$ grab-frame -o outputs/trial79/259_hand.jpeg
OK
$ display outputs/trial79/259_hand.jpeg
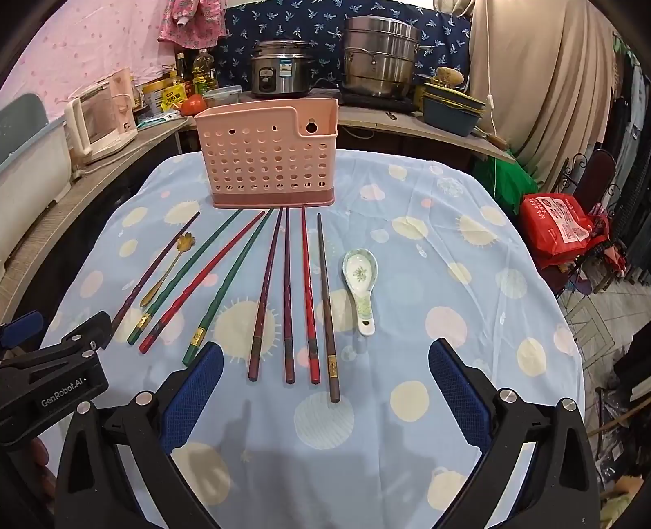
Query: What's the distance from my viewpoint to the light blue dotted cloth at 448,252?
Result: It's about 11.7 inches away.
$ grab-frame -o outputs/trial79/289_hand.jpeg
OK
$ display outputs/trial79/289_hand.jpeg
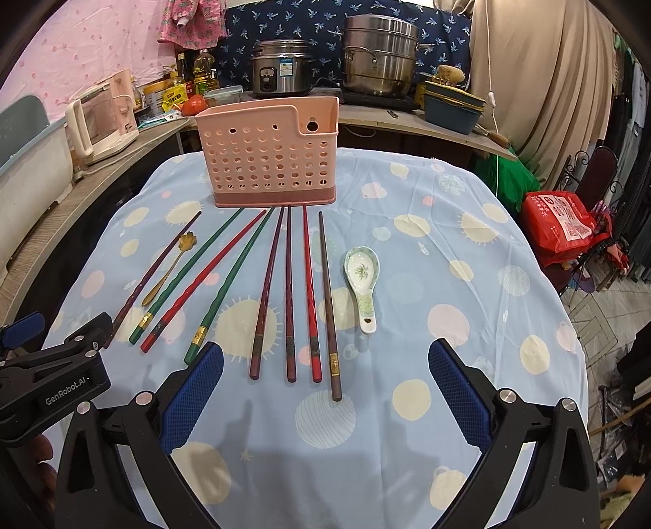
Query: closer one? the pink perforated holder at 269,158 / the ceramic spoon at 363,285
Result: The ceramic spoon is closer to the camera.
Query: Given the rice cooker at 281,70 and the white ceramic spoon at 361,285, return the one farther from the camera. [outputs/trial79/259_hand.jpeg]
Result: Farther: the rice cooker
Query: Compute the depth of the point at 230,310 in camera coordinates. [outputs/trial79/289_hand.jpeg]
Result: The point at 230,310 sits about 9.2 inches away.
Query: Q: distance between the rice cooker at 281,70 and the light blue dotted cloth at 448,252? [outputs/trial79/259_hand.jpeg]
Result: 35.6 inches or so.
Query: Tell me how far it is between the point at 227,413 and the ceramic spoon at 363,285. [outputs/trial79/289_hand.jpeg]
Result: About 7.0 inches apart.
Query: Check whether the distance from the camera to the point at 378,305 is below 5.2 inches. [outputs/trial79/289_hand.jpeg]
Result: no
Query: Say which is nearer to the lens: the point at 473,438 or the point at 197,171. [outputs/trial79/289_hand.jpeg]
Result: Should be the point at 473,438.
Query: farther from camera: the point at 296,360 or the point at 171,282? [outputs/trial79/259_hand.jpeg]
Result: The point at 171,282 is more distant.
